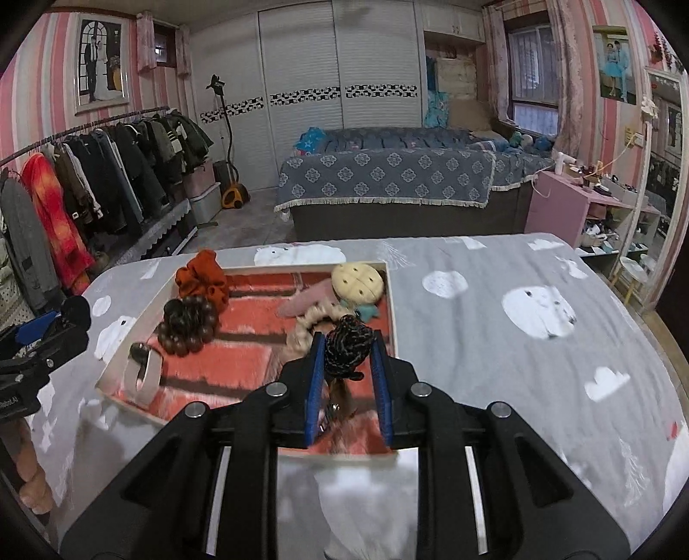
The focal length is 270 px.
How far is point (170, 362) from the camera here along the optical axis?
10.41 inches

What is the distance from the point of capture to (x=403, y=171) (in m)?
1.415

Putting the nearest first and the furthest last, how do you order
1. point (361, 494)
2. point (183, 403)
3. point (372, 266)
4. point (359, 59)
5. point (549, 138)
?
point (361, 494) < point (183, 403) < point (372, 266) < point (549, 138) < point (359, 59)

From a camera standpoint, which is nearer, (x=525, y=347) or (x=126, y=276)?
(x=525, y=347)

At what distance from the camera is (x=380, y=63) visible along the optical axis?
252.2 cm

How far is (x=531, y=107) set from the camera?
82.53 inches

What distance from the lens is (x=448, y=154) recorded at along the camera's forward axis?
53.55 inches

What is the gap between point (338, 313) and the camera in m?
0.254

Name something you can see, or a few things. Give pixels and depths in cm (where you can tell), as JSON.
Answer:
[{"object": "beige cookie-shaped hair tie", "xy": [358, 282]}, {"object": "white bangle", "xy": [144, 373]}, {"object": "dark braided cord knot", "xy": [349, 334]}, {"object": "grey polar-bear cloth", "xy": [517, 345], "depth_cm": 23.7}]

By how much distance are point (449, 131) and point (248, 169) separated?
264.4cm

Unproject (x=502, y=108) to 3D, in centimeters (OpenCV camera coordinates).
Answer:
(195.2, -203.8, 236.7)

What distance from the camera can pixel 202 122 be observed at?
2799 mm

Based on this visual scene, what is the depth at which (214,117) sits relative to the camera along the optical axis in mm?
2786

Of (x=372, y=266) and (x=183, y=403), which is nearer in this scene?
(x=183, y=403)

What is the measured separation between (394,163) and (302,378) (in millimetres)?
1488

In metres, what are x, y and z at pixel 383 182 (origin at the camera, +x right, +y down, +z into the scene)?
(0.225, -0.520, 1.448)

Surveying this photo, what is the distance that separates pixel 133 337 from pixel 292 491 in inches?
11.11

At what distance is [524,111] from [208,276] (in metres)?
3.674
